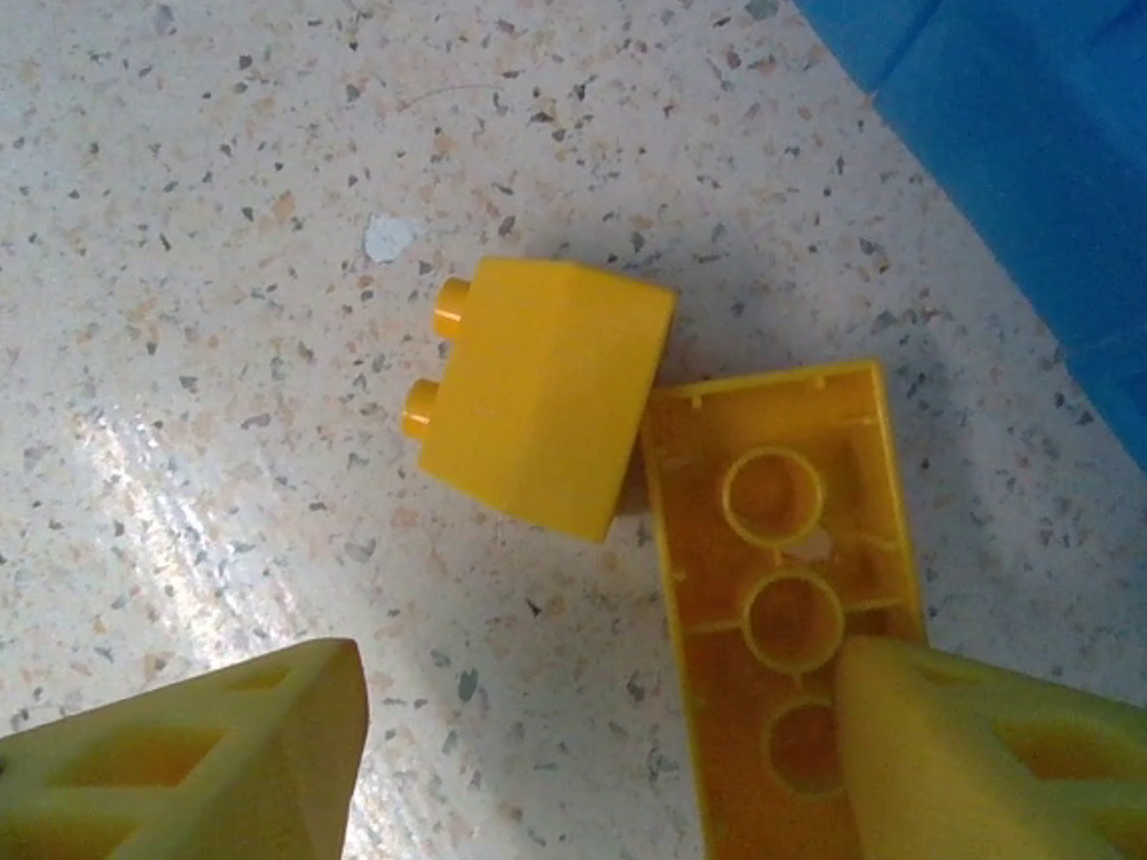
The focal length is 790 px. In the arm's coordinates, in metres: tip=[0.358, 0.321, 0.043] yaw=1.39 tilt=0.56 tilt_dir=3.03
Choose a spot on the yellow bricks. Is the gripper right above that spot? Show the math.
Yellow bricks: at (543, 388)
Where the gripper would land: (604, 626)
Gap right in the image ≈ -0.006 m
Gap up in the image ≈ 0.034 m
Image right, in the arm's axes = (cos(yaw), sin(yaw)) = (cos(1.39), sin(1.39)) = (0.180, 0.984)
Image up, in the arm's axes = (-sin(yaw), cos(yaw)) = (-0.984, 0.180)
Move = gap right × image right + gap up × image up = -0.006 × (0.180, 0.984) + 0.034 × (-0.984, 0.180) = (-0.035, 0.000) m
Target = tip + move = (0.358, 0.321) + (-0.035, 0.000) = (0.323, 0.321) m
Length of the move = √((-0.035)² + 0.000²) = 0.035 m
Lined up (within 0.02 m)? 0.035 ≥ 0.02, so no
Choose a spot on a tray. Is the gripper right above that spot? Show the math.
Tray: at (1065, 117)
Where the gripper would land: (604, 626)
Gap right in the image ≈ 0.045 m
Gap up in the image ≈ 0.056 m
Image right, in the arm's axes = (cos(yaw), sin(yaw)) = (cos(1.39), sin(1.39)) = (0.180, 0.984)
Image up, in the arm's axes = (-sin(yaw), cos(yaw)) = (-0.984, 0.180)
Move = gap right × image right + gap up × image up = 0.045 × (0.180, 0.984) + 0.056 × (-0.984, 0.180) = (-0.047, 0.054) m
Target = tip + move = (0.358, 0.321) + (-0.047, 0.054) = (0.311, 0.375) m
Length of the move = √((-0.047)² + 0.054²) = 0.072 m
Lined up (within 0.02 m)? 0.072 ≥ 0.02, so no
